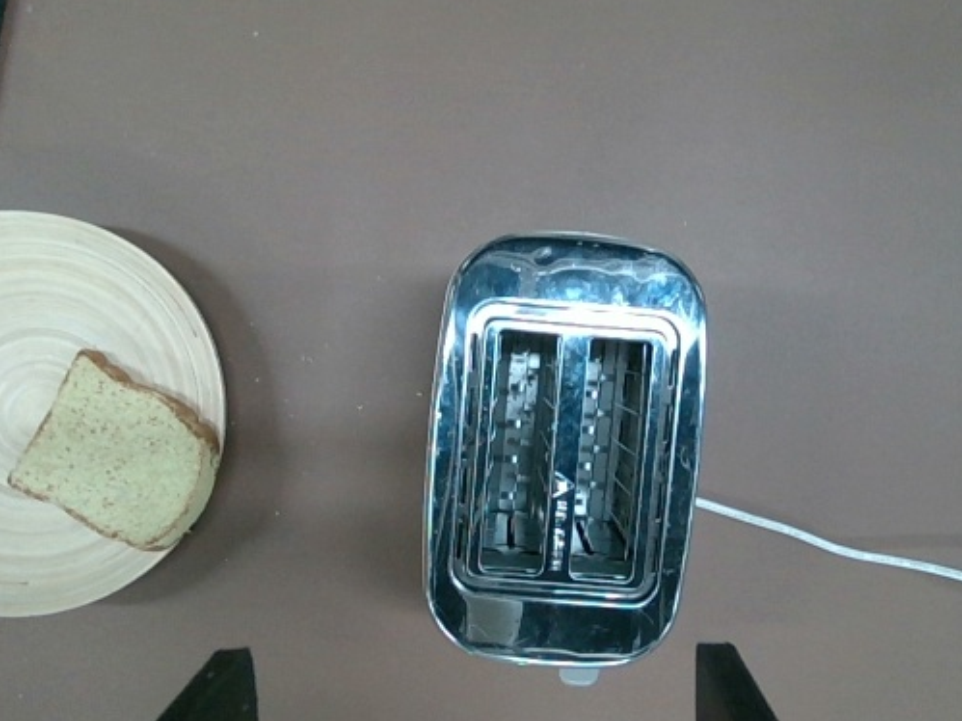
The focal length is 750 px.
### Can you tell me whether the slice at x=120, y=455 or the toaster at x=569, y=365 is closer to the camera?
the toaster

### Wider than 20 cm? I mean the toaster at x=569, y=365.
no

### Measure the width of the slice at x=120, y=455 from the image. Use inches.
5.4 in

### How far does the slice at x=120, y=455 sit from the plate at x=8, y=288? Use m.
0.156 m

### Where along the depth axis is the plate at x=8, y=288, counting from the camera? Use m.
0.567 m

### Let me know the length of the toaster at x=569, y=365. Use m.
0.246 m

